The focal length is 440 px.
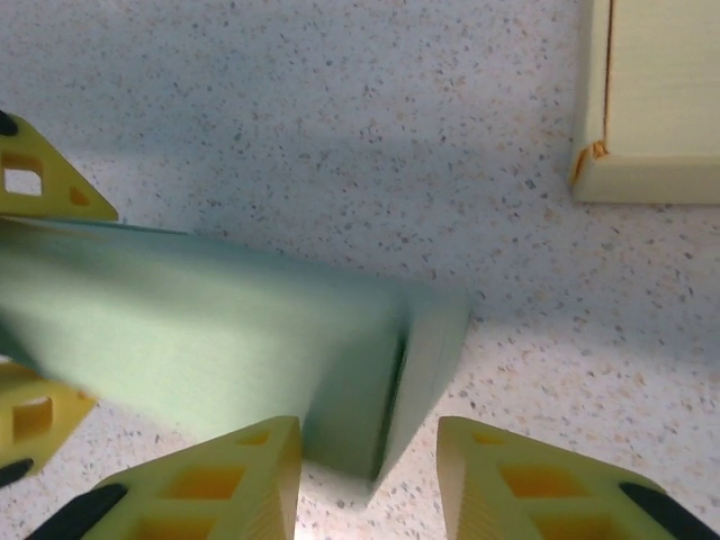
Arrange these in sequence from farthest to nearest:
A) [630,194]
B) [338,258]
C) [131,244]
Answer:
[338,258] → [630,194] → [131,244]

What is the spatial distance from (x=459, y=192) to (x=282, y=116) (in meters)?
0.104

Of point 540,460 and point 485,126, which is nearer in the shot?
point 540,460

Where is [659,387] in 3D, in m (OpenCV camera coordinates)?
(0.111, 0.042, 0.162)

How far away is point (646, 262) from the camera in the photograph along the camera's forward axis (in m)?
0.170

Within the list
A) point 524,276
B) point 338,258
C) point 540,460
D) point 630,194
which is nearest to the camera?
point 540,460

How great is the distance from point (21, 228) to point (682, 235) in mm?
224

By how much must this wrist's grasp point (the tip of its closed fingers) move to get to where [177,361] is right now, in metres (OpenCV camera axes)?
(-0.046, -0.013, 0.014)

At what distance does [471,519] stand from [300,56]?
234mm

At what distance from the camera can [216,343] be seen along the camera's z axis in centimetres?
10.3

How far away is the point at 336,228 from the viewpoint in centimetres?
21.3

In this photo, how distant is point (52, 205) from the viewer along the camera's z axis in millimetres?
124

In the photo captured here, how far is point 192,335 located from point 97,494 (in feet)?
0.154

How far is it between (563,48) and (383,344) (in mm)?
176

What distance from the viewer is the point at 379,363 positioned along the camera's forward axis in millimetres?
89

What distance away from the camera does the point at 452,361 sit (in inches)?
7.02

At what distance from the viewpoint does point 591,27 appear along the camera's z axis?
0.500ft

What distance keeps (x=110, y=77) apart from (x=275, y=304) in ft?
0.876

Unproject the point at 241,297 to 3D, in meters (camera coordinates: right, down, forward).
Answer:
(-0.028, 0.005, 0.101)

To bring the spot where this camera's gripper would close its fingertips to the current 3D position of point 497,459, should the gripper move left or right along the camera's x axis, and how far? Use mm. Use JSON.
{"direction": "right", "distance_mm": 21}

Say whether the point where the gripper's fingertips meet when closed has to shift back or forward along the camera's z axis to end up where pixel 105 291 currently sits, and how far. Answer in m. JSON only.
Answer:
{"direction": "forward", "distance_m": 0.022}

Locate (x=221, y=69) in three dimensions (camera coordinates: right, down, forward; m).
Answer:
(-0.081, -0.118, 0.252)

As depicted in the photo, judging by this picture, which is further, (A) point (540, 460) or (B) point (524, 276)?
(B) point (524, 276)

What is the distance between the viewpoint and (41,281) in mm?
121

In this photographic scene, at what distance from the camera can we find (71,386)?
0.123 metres

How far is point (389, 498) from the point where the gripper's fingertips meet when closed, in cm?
11.2
